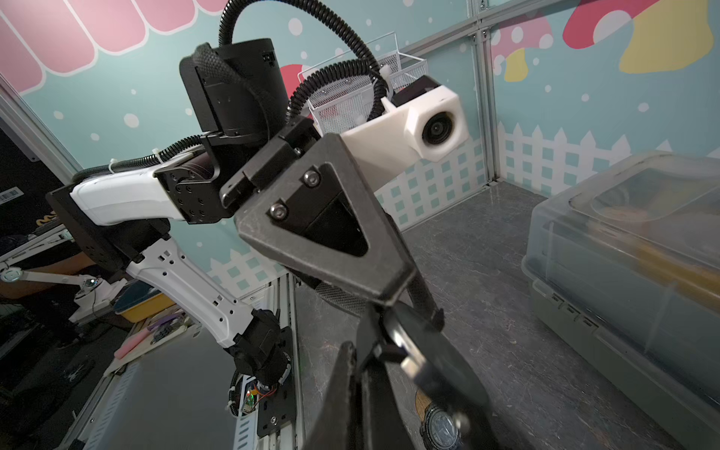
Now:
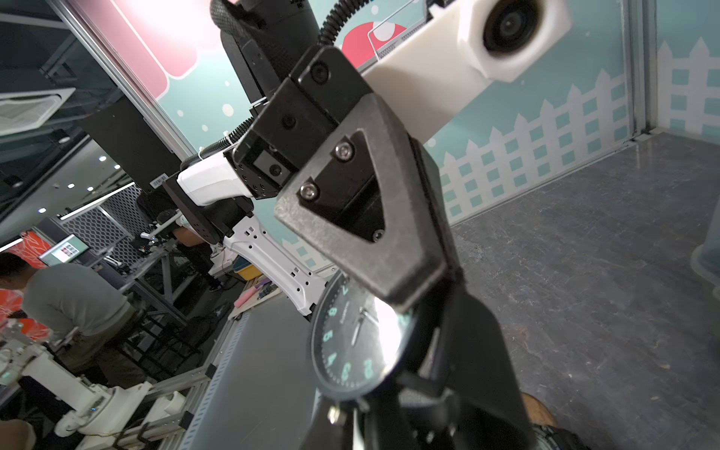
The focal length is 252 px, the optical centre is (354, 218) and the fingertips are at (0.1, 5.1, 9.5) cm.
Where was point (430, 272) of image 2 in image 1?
[408, 275]
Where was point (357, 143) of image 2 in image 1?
[324, 173]
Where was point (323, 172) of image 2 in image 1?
[293, 195]
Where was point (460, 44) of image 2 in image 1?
[406, 133]
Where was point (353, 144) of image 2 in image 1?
[320, 174]
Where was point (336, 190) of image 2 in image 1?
[302, 212]
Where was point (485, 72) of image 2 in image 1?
[421, 154]
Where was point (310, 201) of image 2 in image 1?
[279, 221]
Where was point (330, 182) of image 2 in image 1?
[298, 204]
